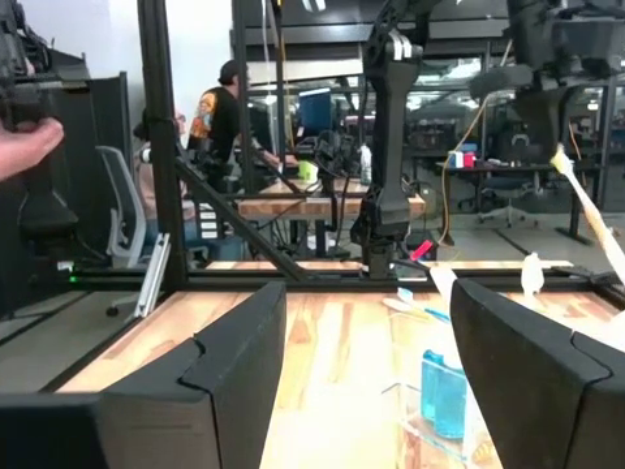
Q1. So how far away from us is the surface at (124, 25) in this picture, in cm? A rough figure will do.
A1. About 345 cm

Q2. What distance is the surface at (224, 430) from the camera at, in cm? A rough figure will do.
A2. About 6 cm

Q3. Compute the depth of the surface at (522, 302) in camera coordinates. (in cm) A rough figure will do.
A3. About 66 cm

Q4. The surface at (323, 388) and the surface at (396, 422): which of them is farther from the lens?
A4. The surface at (323, 388)

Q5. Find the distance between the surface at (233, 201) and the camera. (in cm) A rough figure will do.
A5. About 190 cm

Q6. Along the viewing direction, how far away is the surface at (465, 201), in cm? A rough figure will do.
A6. About 429 cm

